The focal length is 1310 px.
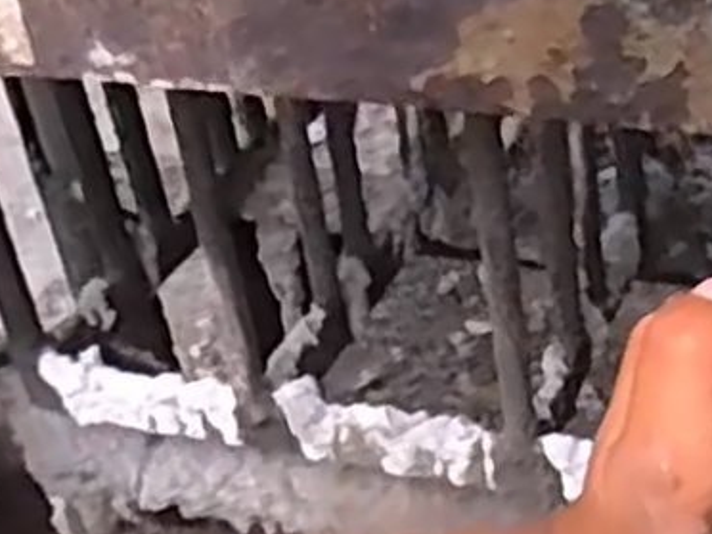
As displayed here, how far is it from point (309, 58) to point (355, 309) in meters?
0.337

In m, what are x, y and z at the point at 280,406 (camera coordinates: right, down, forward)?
(-0.029, 0.055, 0.536)

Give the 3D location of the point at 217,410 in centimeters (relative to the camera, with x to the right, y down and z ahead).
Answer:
(-5.6, 5.8, 55.3)

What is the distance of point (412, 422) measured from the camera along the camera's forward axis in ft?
1.706

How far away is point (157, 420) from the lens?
574 mm

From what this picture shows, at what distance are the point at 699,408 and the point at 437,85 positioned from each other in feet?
0.278

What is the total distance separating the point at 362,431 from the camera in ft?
1.732

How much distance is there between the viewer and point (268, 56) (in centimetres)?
27.9

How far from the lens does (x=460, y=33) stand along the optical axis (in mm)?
254

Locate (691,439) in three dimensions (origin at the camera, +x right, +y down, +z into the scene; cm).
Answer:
(6.8, 3.5, 26.4)

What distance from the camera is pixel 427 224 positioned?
663 millimetres

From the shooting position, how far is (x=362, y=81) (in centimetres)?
27.0

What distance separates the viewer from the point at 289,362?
0.564m

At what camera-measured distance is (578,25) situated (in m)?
0.241

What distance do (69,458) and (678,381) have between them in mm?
434
